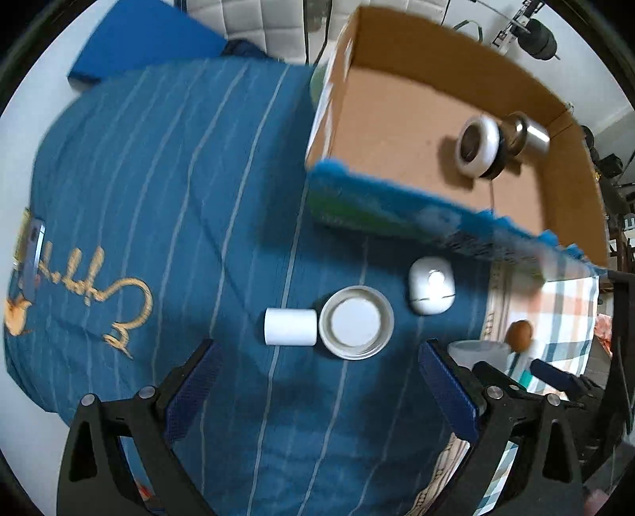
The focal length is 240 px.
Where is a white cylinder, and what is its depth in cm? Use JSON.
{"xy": [291, 326], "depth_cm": 20.6}
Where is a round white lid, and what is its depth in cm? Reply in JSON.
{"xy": [356, 322], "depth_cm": 20.9}
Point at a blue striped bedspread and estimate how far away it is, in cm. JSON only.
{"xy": [159, 159], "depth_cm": 23.3}
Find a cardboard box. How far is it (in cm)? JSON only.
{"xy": [397, 107], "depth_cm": 24.3}
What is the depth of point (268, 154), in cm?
23.9
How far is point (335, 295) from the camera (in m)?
0.204
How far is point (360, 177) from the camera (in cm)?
11.6
